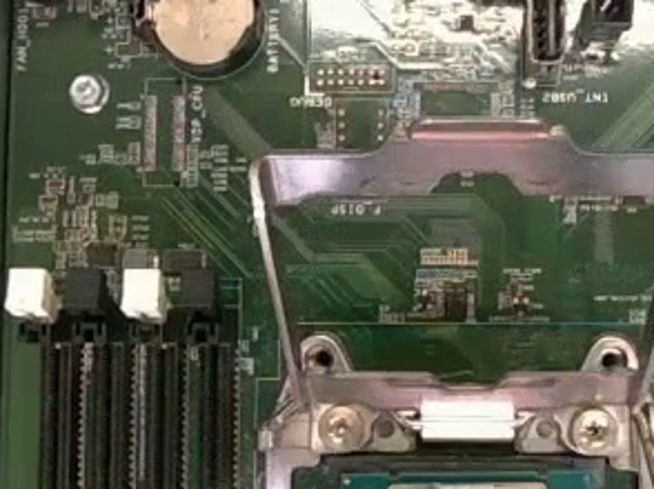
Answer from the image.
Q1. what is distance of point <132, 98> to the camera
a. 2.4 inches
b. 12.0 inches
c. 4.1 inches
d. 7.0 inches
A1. d.

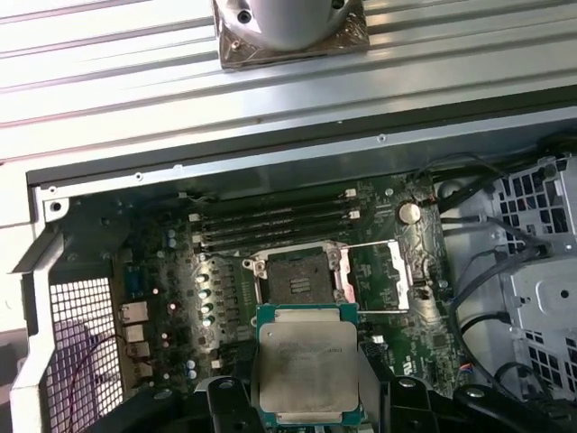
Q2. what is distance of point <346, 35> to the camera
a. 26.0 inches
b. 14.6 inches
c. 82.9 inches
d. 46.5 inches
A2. b.

